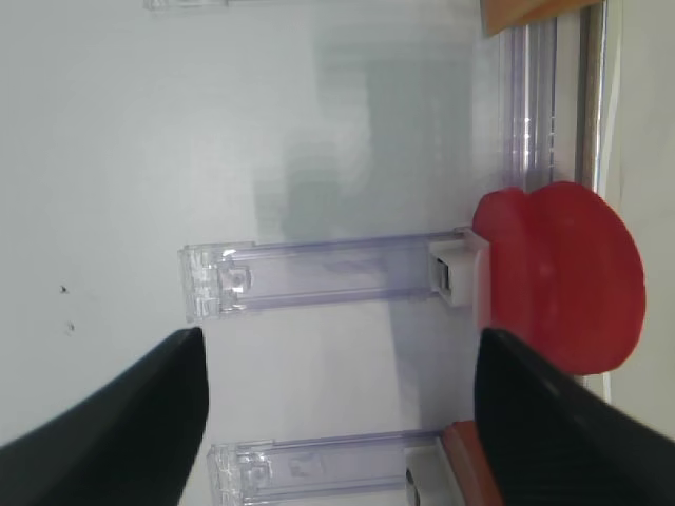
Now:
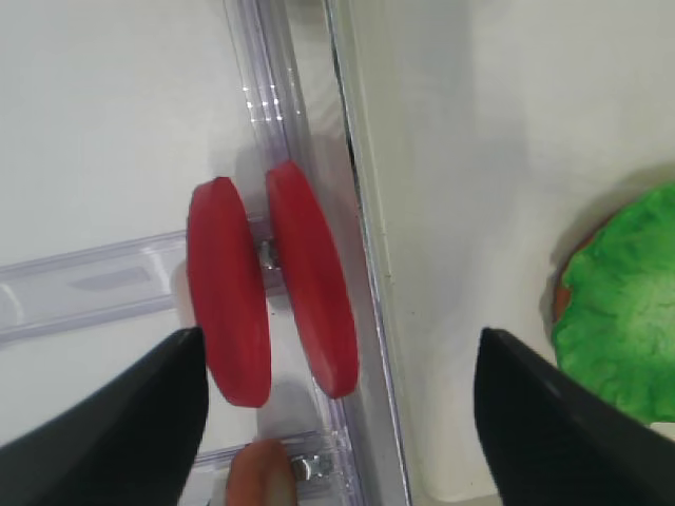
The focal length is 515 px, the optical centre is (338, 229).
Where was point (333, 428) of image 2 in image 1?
hidden
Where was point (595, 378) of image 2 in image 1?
out of view
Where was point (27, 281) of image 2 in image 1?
[291, 259]
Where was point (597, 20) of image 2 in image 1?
out of view
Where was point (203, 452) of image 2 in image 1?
[393, 430]
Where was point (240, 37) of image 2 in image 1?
[506, 85]
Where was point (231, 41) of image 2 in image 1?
[498, 87]
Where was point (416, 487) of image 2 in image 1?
hidden
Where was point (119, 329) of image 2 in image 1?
[352, 309]
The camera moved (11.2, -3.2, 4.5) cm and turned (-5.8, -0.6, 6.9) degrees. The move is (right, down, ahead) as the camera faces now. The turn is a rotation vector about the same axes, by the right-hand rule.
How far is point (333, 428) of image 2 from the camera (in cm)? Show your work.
Match in image 1: hidden, so can't triangulate
Depth ≈ 25.8 cm
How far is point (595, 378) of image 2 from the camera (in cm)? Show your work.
Match in image 1: out of view, so can't triangulate
Depth ≈ 23.5 cm
